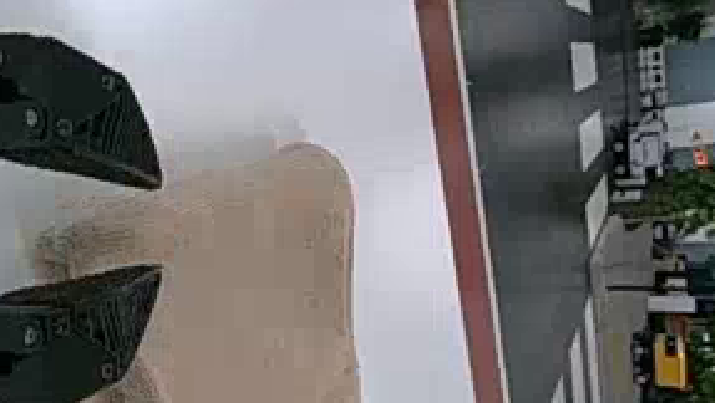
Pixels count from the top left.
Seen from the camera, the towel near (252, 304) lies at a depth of 0.31 m.
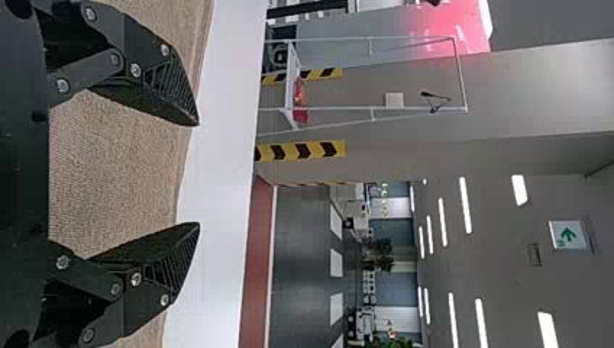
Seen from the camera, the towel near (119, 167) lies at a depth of 0.26 m.
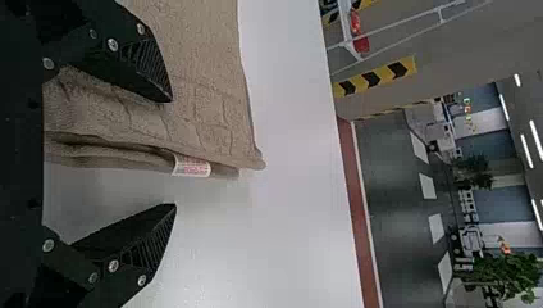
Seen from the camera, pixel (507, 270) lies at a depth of 7.02 m.
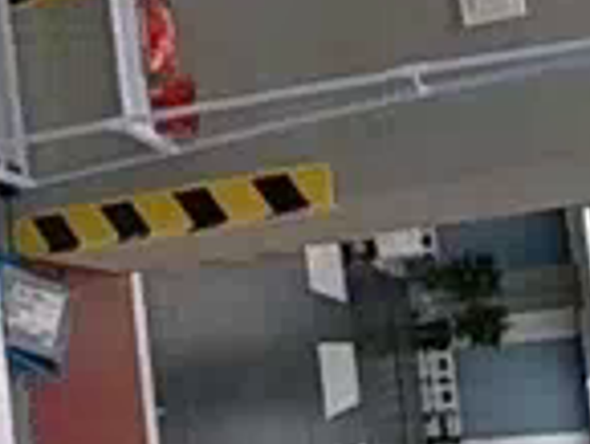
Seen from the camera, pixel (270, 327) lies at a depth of 5.25 m.
